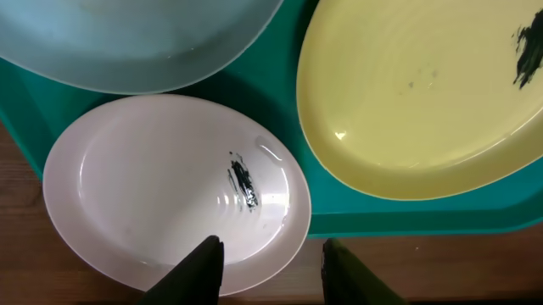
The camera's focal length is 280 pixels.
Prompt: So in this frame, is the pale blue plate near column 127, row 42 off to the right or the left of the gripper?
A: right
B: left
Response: B: left

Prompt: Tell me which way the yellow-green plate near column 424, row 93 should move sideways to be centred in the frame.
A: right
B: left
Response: B: left

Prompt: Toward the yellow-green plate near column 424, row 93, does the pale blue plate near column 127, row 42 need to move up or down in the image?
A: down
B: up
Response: A: down

